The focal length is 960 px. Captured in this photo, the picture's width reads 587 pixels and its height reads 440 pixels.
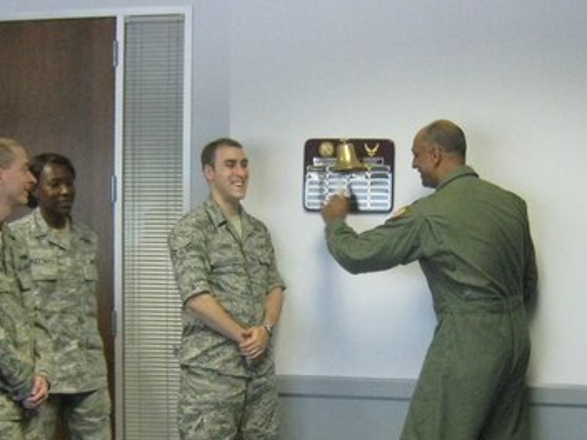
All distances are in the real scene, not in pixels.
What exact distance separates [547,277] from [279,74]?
4.61ft

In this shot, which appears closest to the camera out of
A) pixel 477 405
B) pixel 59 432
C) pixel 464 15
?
pixel 477 405

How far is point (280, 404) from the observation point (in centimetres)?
397

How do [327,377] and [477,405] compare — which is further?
[327,377]

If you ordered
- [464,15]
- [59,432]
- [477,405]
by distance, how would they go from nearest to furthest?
[477,405] < [464,15] < [59,432]

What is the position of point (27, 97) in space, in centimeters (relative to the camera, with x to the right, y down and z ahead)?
(-132, -60, 499)

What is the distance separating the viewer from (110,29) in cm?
487

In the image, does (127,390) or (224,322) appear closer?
(224,322)

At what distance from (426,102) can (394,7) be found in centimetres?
42

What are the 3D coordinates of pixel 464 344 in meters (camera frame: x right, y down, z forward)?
(0.61, 0.44, 3.34)

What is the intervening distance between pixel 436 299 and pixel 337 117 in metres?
0.94

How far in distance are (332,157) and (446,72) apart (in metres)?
0.58

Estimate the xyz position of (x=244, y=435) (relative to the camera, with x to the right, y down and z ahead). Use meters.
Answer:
(-0.19, 0.84, 3.71)

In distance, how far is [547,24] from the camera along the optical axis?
3831mm

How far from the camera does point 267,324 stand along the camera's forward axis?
3.77 metres

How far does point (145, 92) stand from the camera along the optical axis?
4813mm

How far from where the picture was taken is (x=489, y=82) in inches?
152

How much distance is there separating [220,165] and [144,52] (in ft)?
4.32

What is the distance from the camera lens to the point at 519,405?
3.53m

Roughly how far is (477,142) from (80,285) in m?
1.67

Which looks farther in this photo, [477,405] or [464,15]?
[464,15]

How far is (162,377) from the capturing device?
15.5ft

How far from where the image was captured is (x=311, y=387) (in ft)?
12.9
